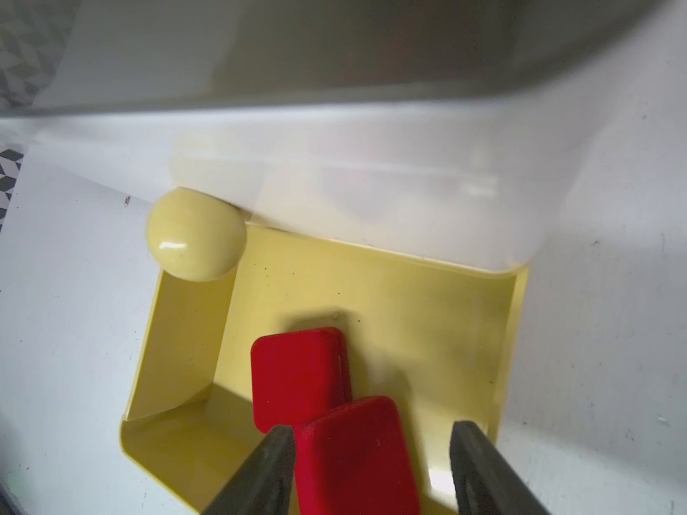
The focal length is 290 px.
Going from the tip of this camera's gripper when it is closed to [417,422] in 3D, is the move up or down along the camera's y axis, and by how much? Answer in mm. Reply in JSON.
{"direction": "down", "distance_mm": 29}

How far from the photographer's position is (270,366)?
0.168 m

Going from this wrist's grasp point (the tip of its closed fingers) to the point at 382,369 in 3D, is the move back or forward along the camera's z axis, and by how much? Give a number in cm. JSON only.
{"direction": "forward", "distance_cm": 7.3}

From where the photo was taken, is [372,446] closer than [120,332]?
Yes

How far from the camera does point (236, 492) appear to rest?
6.1cm

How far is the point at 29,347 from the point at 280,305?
368 mm

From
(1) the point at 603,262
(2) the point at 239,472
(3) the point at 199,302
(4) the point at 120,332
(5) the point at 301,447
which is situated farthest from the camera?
(4) the point at 120,332

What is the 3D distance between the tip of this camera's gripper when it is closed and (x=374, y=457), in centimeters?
4.4

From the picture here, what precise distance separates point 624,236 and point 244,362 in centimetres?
23.1

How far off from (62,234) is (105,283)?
0.126 metres

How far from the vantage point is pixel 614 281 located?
13.0 centimetres

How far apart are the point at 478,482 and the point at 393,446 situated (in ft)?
0.245

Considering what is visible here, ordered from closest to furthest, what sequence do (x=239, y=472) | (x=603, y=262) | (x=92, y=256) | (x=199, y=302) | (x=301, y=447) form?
(x=239, y=472) → (x=301, y=447) → (x=603, y=262) → (x=199, y=302) → (x=92, y=256)

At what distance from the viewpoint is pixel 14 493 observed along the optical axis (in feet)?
1.005

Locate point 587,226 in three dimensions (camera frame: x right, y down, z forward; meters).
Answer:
(0.119, -0.014, 0.139)

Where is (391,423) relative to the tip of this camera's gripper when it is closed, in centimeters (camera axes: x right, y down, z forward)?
(1.6, 2.2, 4.5)

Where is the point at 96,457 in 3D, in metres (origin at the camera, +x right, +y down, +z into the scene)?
(-0.227, 0.172, 0.263)

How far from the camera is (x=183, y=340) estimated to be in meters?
0.191

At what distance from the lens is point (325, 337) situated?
0.161m

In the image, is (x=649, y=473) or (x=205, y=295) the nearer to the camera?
(x=649, y=473)

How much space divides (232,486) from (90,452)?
0.318 metres

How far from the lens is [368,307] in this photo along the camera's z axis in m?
0.175

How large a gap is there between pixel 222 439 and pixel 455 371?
15.9 centimetres

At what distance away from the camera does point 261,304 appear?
0.209 m

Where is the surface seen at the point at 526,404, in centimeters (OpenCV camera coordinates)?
(8.9, 6.7, 13.5)

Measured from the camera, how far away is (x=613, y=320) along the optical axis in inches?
5.02

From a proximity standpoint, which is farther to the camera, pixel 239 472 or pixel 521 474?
pixel 521 474
